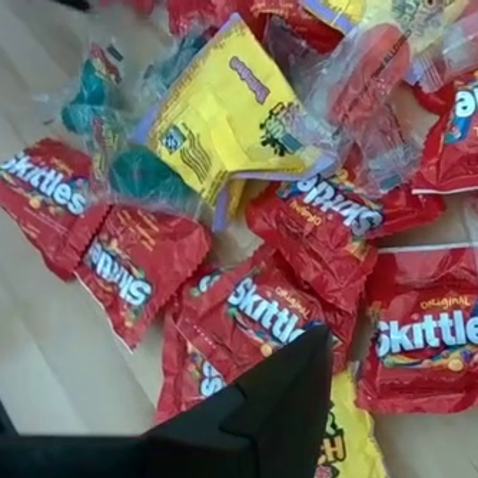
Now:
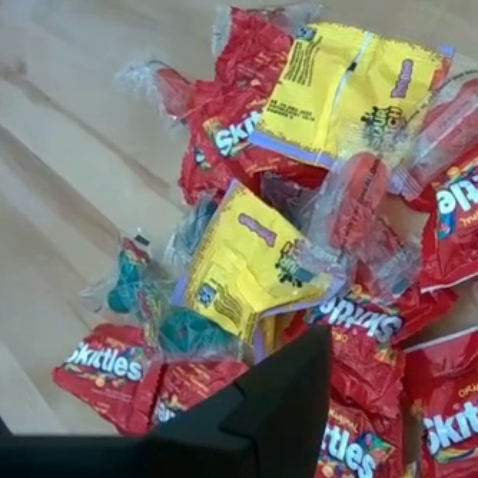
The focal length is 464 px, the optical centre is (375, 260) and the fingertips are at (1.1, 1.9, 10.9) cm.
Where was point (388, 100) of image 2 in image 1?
out of view
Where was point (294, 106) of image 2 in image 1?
out of view
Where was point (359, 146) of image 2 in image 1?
[386, 17]
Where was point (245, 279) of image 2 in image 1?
[222, 132]
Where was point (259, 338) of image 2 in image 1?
[223, 201]
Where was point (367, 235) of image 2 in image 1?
[371, 117]
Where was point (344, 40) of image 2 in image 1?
out of view
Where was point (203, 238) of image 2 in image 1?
[184, 73]
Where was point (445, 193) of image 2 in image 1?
[467, 95]
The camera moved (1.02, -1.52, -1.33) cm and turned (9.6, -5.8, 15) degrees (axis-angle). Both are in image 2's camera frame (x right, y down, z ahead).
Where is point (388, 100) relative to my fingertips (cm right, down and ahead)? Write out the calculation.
Same point in image 1: out of view, so can't triangulate
Estimated depth ≈ 22.7 cm
Right of the camera = (x - centre x) · depth / focal length = (388 - 375) · 22.7 / 464 = 0.6 cm
Down from the camera = (y - centre y) · depth / focal length = (100 - 260) · 22.7 / 464 = -7.8 cm
From the fingertips = (right, down, depth) - fingertips = (0.6, -7.8, 22.7) - (1.1, 1.9, 10.9) = (-0.5, -9.7, 11.8) cm
If I closed now, would that point be between the fingertips? no
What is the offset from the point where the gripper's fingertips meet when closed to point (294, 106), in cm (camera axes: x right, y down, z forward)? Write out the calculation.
Same point in image 1: out of view, so can't triangulate
Estimated depth ≈ 23.7 cm
Right of the camera = (x - centre x) · depth / focal length = (294 - 375) · 23.7 / 464 = -4.1 cm
Down from the camera = (y - centre y) · depth / focal length = (106 - 260) · 23.7 / 464 = -7.9 cm
From the fingertips = (right, down, depth) - fingertips = (-4.1, -7.9, 23.7) - (1.1, 1.9, 10.9) = (-5.2, -9.8, 12.8) cm
If I closed now, would that point be between the fingertips? no
